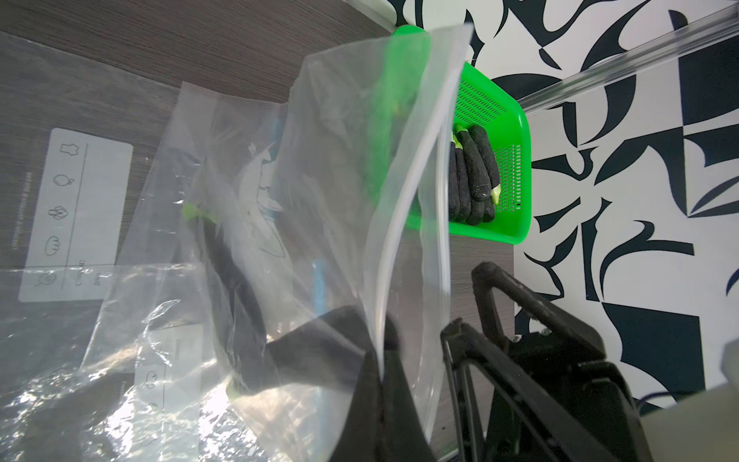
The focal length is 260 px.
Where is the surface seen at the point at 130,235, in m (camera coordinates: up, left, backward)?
(-0.012, 0.237, -0.248)

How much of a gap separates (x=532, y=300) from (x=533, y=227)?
2.055ft

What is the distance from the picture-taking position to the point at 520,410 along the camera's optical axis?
0.10 metres

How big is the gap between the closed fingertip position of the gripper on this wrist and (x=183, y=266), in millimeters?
268

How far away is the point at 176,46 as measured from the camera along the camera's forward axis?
0.916 feet

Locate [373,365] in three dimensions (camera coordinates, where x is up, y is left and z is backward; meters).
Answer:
(-0.044, 0.001, -0.084)

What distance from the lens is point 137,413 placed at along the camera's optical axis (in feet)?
0.80

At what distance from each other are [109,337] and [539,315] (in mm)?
352

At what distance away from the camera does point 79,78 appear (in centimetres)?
23.5

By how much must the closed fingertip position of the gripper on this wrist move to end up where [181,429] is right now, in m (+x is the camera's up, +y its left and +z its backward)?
(-0.146, 0.197, -0.165)

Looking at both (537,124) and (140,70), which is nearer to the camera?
(140,70)

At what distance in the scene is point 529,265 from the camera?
2.233 feet

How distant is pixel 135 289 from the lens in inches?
9.76

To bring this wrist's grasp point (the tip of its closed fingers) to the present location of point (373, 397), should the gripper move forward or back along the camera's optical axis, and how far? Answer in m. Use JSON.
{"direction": "back", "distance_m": 0.023}

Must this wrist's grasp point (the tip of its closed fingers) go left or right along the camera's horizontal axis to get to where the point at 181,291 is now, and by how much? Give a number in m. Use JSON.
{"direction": "left", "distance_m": 0.202}

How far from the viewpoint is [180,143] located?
27.6 centimetres

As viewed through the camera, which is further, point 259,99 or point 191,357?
point 259,99

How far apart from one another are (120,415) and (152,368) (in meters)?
0.04

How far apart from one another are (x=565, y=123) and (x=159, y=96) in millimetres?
799

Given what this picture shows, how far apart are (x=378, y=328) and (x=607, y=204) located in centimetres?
69.6

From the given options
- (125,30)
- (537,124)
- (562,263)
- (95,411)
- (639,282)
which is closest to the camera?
(95,411)

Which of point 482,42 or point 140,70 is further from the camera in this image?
point 482,42

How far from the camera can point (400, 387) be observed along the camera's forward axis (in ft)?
0.25

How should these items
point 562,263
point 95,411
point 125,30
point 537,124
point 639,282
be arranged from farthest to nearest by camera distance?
point 537,124 → point 562,263 → point 639,282 → point 125,30 → point 95,411

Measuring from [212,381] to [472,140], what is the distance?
1.711 ft

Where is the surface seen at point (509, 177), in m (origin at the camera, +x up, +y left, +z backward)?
(0.088, -0.277, -0.538)

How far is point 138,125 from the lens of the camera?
10.11 inches
